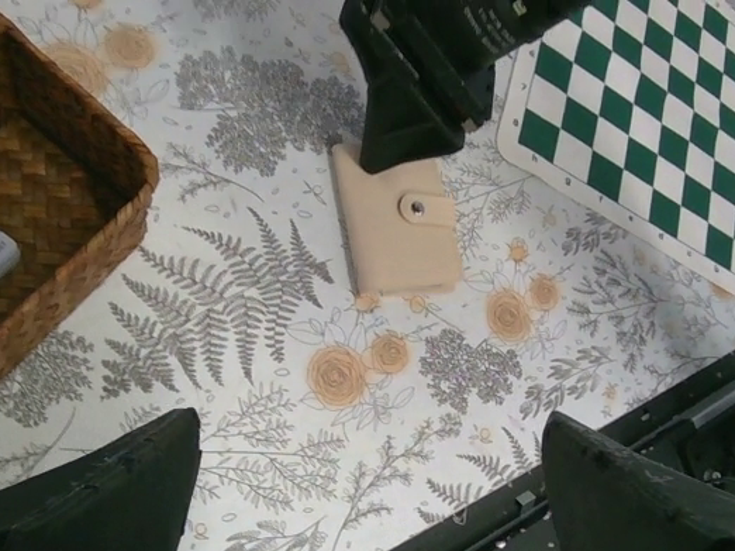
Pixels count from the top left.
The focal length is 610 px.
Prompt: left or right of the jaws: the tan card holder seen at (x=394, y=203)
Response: right

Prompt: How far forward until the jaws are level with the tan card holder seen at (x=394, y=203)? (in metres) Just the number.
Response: 0.258

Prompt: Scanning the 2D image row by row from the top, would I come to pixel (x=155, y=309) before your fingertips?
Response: yes

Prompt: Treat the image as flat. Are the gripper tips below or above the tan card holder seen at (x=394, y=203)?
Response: below

